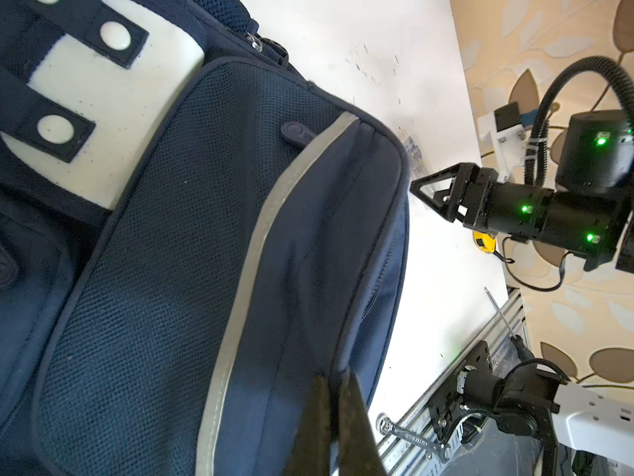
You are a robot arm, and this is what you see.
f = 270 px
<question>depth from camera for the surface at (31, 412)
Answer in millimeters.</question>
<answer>Roughly 119 mm.</answer>
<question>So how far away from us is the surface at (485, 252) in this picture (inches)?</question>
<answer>It's about 21.5 in away.</answer>
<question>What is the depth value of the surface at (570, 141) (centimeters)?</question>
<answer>22.5 cm from the camera.</answer>
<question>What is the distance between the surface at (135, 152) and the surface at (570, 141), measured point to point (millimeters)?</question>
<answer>About 343 mm, straight-line.</answer>
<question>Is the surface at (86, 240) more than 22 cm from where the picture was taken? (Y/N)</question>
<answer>N</answer>
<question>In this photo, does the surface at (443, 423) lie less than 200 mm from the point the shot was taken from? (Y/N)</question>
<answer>N</answer>
